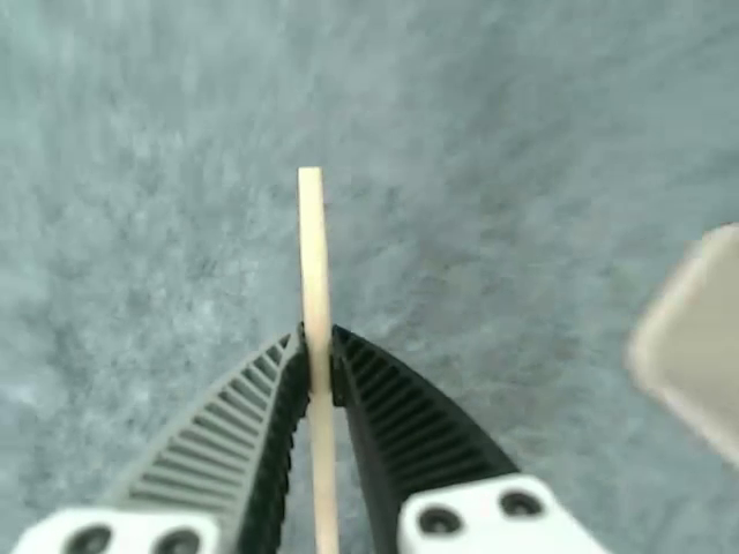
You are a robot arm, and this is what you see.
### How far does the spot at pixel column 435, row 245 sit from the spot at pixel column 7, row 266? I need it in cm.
13 centimetres

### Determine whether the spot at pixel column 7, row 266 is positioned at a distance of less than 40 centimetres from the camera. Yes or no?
yes

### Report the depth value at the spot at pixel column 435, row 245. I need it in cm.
18 centimetres

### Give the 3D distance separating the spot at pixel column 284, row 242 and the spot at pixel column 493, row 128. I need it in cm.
8 centimetres

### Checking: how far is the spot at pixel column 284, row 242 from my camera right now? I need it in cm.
16 centimetres

